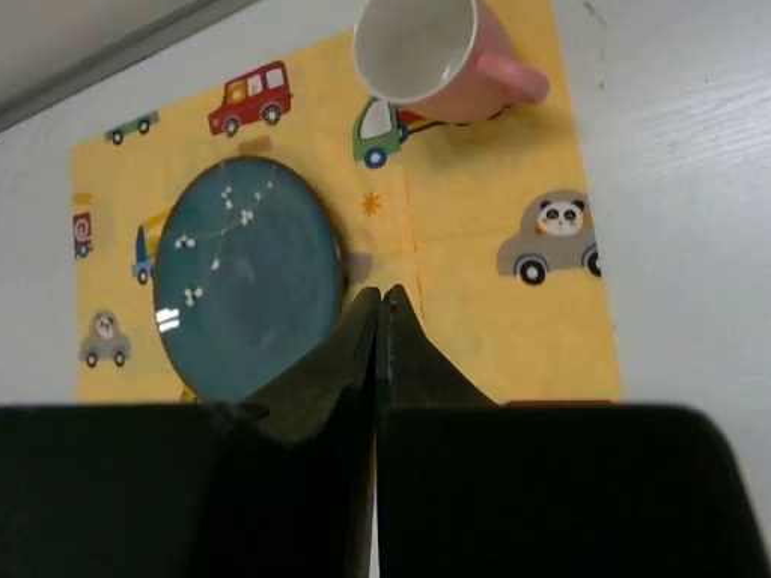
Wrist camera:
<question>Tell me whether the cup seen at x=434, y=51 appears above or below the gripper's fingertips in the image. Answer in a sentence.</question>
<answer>In the image, the cup seen at x=434, y=51 is above the gripper's fingertips.</answer>
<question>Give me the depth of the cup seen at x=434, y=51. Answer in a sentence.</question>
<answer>The z-distance from the camera to the cup seen at x=434, y=51 is 372 millimeters.</answer>
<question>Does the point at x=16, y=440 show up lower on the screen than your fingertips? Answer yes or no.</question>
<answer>Yes.</answer>
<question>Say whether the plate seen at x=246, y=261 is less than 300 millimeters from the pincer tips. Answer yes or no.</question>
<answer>No</answer>
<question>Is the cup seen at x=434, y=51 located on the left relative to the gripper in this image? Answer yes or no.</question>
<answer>No</answer>
